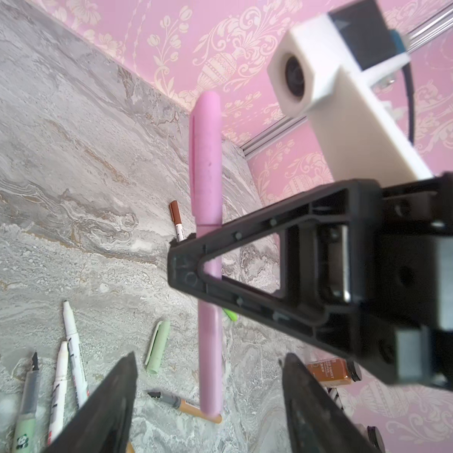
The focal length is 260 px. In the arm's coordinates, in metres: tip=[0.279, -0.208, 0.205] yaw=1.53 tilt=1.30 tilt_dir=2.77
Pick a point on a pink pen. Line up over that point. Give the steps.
Pink pen: at (206, 117)
Where the gripper would land: (9, 409)
Gap right in the image ~ -0.035 m (measured parallel to the ground, though from here the point appears right of the landing spot)
Gap up in the image ~ 0.083 m
Image right, in the arm's axes = (cos(yaw), sin(yaw)) = (cos(1.53), sin(1.53)) = (0.041, 0.999)
Image up, in the arm's axes = (-sin(yaw), cos(yaw)) = (-0.999, 0.041)
Move = gap right * image right + gap up * image up = -0.035 * (0.041, 0.999) + 0.083 * (-0.999, 0.041) = (-0.084, -0.032) m
New position = tip + move = (0.279, -0.208) + (-0.084, -0.032) = (0.195, -0.240) m
Length of the move = sqrt((-0.084)**2 + (-0.032)**2) = 0.090 m
Lined up to begin with (within 0.02 m)? 0.090 >= 0.02, so no
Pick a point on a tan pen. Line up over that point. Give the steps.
Tan pen: at (176, 401)
Where the gripper would land: (9, 409)
Gap right in the image ~ 0.160 m
Gap up in the image ~ 0.016 m
Image right, in the arm's axes = (cos(yaw), sin(yaw)) = (cos(1.53), sin(1.53)) = (0.041, 0.999)
Image up, in the arm's axes = (-sin(yaw), cos(yaw)) = (-0.999, 0.041)
Move = gap right * image right + gap up * image up = 0.160 * (0.041, 0.999) + 0.016 * (-0.999, 0.041) = (-0.009, 0.160) m
New position = tip + move = (0.279, -0.208) + (-0.009, 0.160) = (0.270, -0.048) m
Length of the move = sqrt((-0.009)**2 + 0.160**2) = 0.160 m
Lined up to begin with (within 0.02 m)? 0.160 >= 0.02, so no
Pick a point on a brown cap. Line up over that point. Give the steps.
Brown cap: at (173, 205)
Where the gripper would land: (9, 409)
Gap right in the image ~ 0.125 m
Gap up in the image ~ 0.274 m
Image right, in the arm's axes = (cos(yaw), sin(yaw)) = (cos(1.53), sin(1.53)) = (0.041, 0.999)
Image up, in the arm's axes = (-sin(yaw), cos(yaw)) = (-0.999, 0.041)
Move = gap right * image right + gap up * image up = 0.125 * (0.041, 0.999) + 0.274 * (-0.999, 0.041) = (-0.269, 0.136) m
New position = tip + move = (0.279, -0.208) + (-0.269, 0.136) = (0.010, -0.072) m
Length of the move = sqrt((-0.269)**2 + 0.136**2) = 0.301 m
Lined up to begin with (within 0.02 m)? 0.301 >= 0.02, so no
